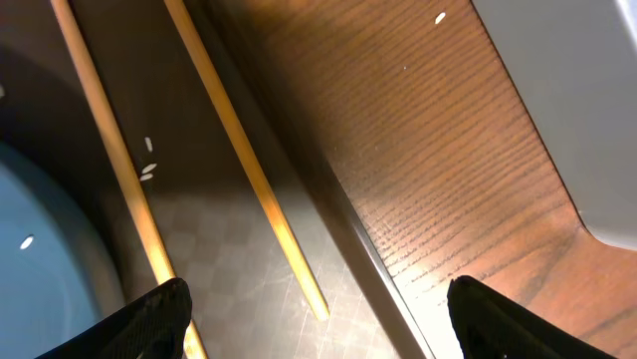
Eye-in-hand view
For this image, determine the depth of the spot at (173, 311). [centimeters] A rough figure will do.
About 9 centimeters.
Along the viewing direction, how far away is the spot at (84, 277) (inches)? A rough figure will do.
About 4 inches.
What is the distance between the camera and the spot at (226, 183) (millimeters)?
About 152 millimeters.
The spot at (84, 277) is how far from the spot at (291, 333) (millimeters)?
About 95 millimeters.
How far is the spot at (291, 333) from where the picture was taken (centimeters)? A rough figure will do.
About 16 centimeters.
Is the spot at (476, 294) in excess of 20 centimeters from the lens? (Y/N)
N.
